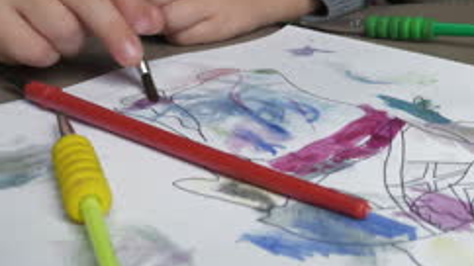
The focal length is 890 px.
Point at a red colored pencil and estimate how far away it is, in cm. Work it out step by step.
Pixel: (194, 153)
Edge pixels: (26, 90), (367, 216)
Size in pixels = √((367 - 26)² + (216 - 90)²) = 364 px
Physical size ≈ 13.2 cm
Depth = focal length × physical size / size in pixels = 890 × 13.2 / 364 = 32.3 cm
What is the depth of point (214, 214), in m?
0.294
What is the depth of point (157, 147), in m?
0.334
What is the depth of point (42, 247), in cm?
27.6
